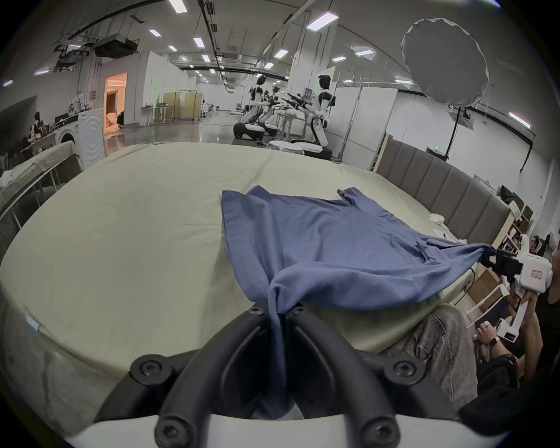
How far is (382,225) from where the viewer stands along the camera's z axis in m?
0.456

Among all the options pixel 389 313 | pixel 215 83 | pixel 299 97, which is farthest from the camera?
pixel 215 83

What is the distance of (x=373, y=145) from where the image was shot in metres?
2.521

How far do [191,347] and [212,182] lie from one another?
1.537 feet

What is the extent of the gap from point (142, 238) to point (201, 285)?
0.552 ft

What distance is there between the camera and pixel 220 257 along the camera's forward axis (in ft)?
0.927

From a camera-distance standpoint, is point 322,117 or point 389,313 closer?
point 389,313

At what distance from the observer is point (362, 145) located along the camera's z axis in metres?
2.767

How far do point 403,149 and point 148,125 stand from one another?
24.610ft

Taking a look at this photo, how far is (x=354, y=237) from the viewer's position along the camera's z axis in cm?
38.1

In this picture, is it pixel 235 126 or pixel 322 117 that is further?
pixel 235 126

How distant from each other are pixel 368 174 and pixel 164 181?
1309 millimetres

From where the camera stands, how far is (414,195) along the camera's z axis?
97.4 centimetres

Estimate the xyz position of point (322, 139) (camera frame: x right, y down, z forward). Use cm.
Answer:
(69.8, -138.9, 256.3)

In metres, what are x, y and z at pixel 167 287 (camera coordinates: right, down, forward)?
(-0.166, 0.094, 0.210)

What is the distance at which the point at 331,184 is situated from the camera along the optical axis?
73.1 cm

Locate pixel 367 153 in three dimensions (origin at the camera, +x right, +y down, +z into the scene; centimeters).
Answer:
(157.1, -127.6, 268.5)

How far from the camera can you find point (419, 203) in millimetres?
930

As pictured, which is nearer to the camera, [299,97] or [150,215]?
[150,215]

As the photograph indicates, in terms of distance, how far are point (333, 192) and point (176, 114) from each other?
778.7cm

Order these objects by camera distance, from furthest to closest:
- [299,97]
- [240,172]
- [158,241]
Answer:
[299,97] → [240,172] → [158,241]

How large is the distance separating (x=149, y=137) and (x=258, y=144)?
295.7cm

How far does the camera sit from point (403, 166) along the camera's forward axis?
1.048 meters
